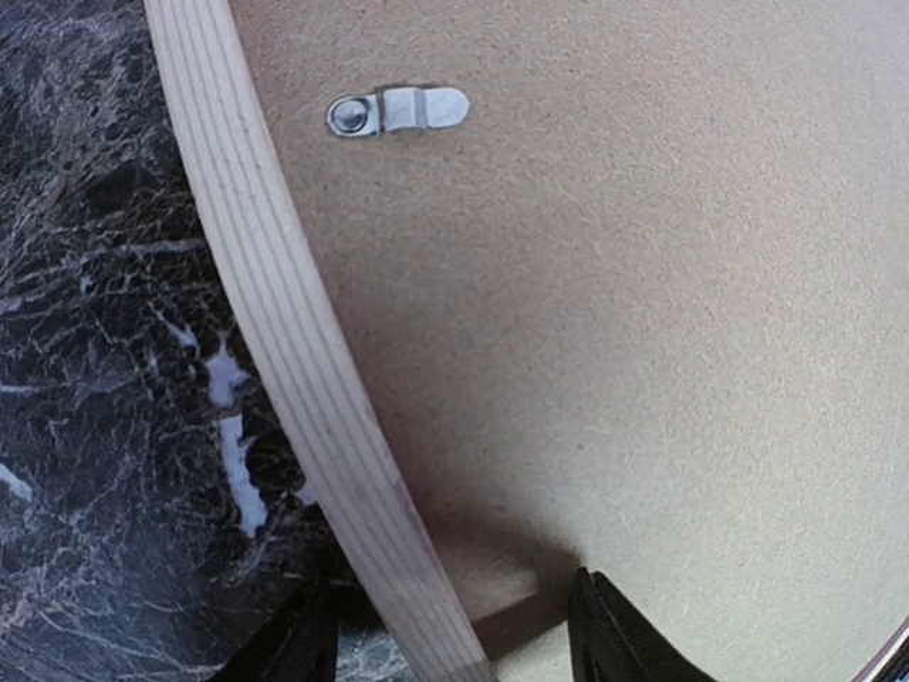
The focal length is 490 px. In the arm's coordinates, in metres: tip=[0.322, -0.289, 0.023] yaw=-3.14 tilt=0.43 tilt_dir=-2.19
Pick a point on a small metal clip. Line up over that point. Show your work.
Small metal clip: pixel (392, 110)
Going straight down, the gripper lands at: (453, 600)
Offset right in the picture ≈ -0.009 m
Offset up in the picture ≈ 0.100 m
Picture right, in the arm's axes = (cos(yaw), sin(yaw)) = (cos(-3.14), sin(-3.14)) = (-1.000, -0.002)
Picture up, in the arm's axes = (-sin(yaw), cos(yaw)) = (0.002, -1.000)
Move = offset right × picture right + offset up × picture up = -0.009 × (-1.000, -0.002) + 0.100 × (0.002, -1.000) = (0.009, -0.100) m
Target = tip + move = (0.322, -0.289) + (0.009, -0.100) = (0.331, -0.389) m
Length of the move = √(0.009² + (-0.100)²) = 0.100 m
Lined up to begin with (within 0.02 m)? 0.100 ≥ 0.02, so no
